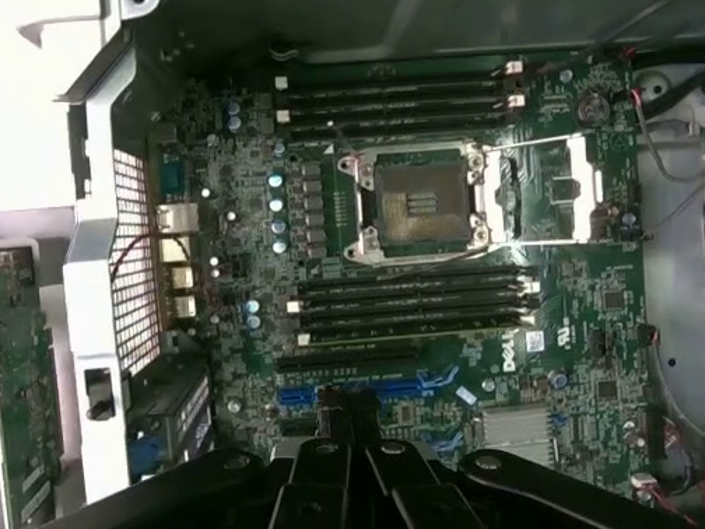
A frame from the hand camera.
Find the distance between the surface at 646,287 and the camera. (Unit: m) 0.387 m
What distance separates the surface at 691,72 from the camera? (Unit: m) 0.381 m
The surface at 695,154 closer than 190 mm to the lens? no
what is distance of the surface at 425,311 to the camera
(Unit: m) 0.358 m
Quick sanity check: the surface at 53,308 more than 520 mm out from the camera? no
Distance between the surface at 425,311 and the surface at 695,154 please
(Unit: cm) 21.2 cm
